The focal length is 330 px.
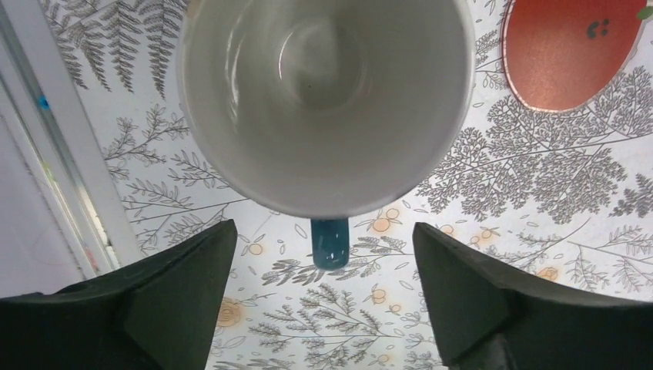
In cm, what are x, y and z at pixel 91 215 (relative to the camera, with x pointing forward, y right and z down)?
(24.1, -17.4, 2.0)

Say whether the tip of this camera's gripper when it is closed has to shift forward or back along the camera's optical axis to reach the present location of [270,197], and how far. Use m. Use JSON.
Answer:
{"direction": "back", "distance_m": 0.046}

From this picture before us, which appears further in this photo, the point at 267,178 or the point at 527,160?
the point at 527,160

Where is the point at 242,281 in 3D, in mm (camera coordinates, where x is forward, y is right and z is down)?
(243, -63, 68)

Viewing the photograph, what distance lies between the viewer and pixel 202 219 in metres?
0.22

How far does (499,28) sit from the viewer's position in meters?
0.18

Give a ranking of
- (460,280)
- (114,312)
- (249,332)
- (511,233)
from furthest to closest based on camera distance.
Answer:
(249,332)
(511,233)
(460,280)
(114,312)

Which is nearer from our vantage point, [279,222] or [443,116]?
[443,116]

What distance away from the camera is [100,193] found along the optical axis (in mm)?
225

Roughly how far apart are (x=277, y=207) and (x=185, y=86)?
43mm

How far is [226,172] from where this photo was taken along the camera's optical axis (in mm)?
99

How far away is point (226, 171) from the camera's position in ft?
0.32

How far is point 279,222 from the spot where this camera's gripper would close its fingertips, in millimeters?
83

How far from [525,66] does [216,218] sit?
21.4 cm

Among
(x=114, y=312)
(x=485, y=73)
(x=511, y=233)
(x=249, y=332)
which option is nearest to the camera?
(x=114, y=312)

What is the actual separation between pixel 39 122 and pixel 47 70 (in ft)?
0.14

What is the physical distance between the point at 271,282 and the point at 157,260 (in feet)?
0.51

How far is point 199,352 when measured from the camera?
109 millimetres

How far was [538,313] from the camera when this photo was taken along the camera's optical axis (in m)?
0.06

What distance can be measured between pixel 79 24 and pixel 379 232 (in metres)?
0.21

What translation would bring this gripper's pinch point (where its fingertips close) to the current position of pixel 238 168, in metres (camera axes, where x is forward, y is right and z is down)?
(-0.046, -0.026, -0.025)

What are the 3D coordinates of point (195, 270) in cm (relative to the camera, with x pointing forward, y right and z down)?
(10.6, -4.2, 2.6)

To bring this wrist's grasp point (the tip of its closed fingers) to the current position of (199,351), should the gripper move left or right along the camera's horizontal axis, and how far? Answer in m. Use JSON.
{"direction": "left", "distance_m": 0.041}

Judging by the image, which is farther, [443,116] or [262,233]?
[262,233]

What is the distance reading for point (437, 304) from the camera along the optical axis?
0.393 feet

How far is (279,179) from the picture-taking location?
0.362 ft

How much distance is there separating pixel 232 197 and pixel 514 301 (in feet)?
0.59
